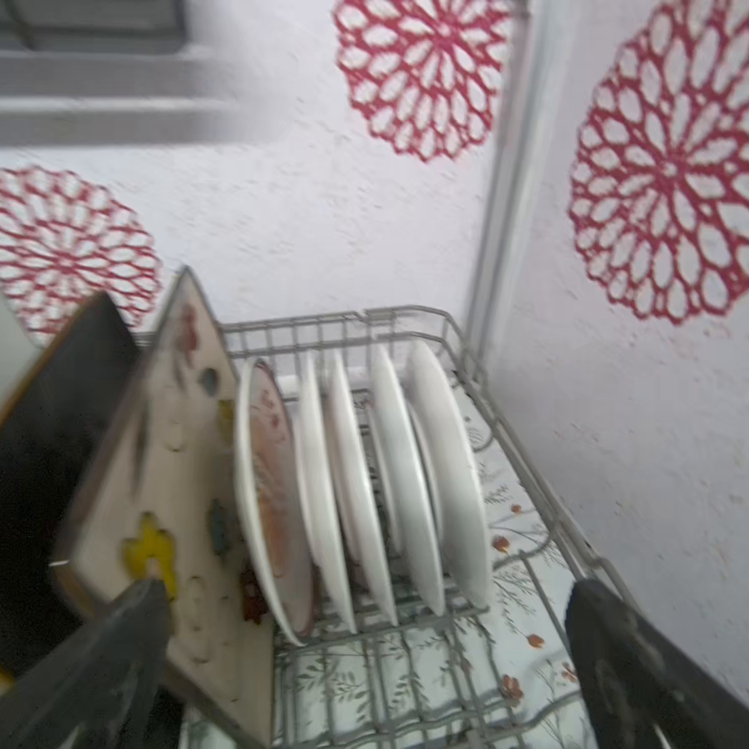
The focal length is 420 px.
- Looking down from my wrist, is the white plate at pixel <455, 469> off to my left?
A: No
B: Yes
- A
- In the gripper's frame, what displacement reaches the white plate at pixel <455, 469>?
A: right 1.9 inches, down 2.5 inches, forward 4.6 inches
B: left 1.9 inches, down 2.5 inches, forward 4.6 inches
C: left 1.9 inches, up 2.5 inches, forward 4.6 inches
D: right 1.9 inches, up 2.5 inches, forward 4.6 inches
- A
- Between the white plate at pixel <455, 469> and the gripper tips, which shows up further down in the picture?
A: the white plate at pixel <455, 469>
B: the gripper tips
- B
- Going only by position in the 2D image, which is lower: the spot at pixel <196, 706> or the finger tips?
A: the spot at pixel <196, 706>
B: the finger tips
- A
